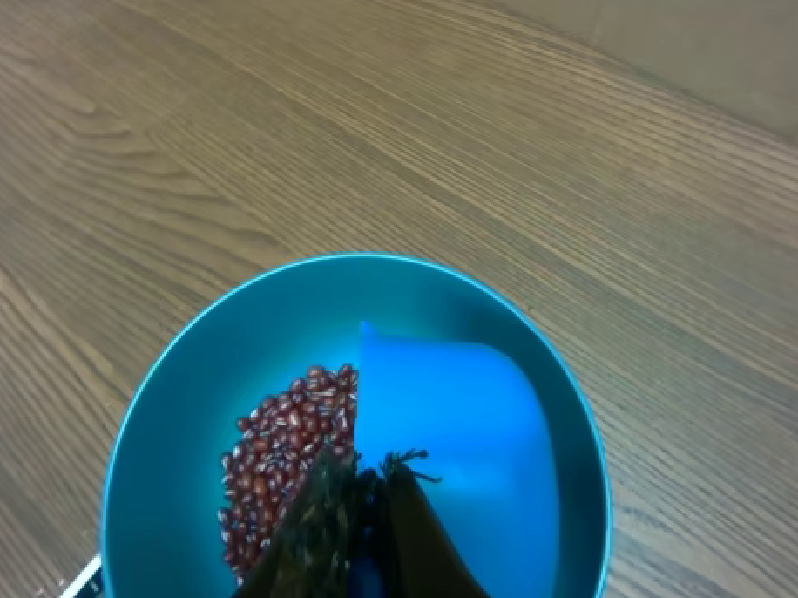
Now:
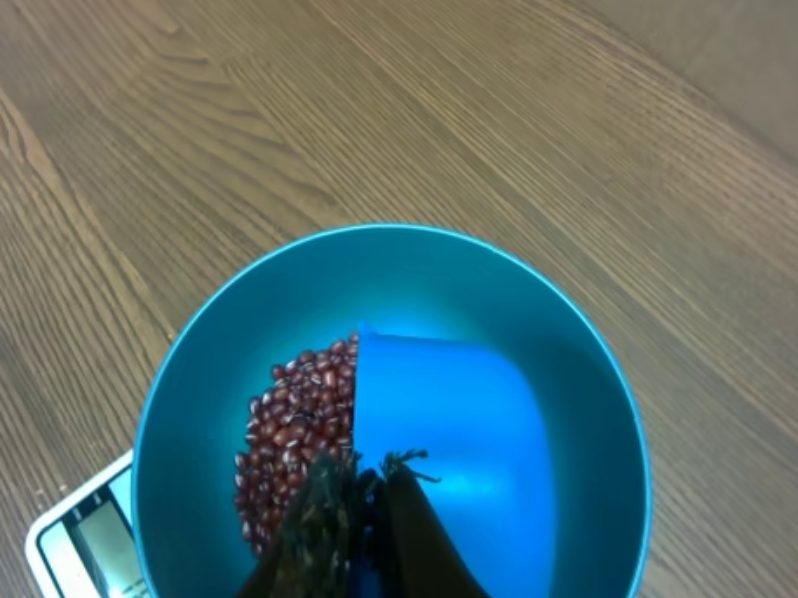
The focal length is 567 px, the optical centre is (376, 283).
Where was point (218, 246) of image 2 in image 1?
[172, 310]
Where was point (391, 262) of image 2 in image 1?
[326, 294]
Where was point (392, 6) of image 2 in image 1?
[298, 40]
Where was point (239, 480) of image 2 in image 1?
[225, 536]
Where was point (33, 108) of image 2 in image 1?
out of view
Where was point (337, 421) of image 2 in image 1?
[311, 457]
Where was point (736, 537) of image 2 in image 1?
[727, 483]
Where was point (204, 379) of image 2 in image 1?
[166, 448]
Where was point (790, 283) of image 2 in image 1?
[731, 222]
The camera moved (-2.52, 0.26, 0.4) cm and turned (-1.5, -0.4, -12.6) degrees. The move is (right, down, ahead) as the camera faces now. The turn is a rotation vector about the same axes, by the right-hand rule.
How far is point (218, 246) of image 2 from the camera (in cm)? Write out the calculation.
In image 1: (172, 310)
Lens distortion: small
Corrected for the turn = (172, 310) rotated by (1.5, 0.4, 12.6) degrees = (177, 251)
Parallax in x = 177 - 218 = -41 px
Pixels from centre = 177 - 376 = -199 px
Depth = (focal length · move right - pixels from centre · move ahead) / parallax = (567 · (-2.52) - (-199) · 0.4) / (-41) = (-1428.84 - (-79.6)) / (-41) = -1349.24 / (-41) = 32.9 cm
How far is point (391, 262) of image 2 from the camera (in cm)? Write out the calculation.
In image 1: (326, 294)
Lens distortion: small
Corrected for the turn = (326, 294) rotated by (1.5, 0.4, 12.6) degrees = (330, 269)
Parallax in x = 330 - 391 = -61 px
Pixels from centre = 330 - 376 = -46 px
Depth = (focal length · move right - pixels from centre · move ahead) / parallax = (567 · (-2.52) - (-46) · 0.4) / (-61) = (-1428.84 - (-18.4)) / (-61) = -1410.44 / (-61) = 23.1 cm
